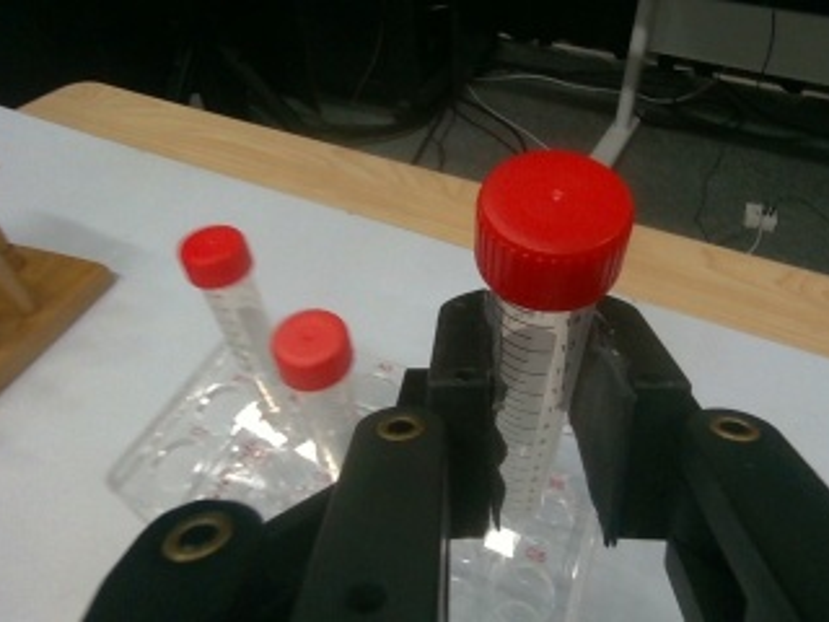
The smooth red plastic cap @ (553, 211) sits 0.060 m from the camera.
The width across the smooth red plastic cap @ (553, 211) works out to 0.016 m.
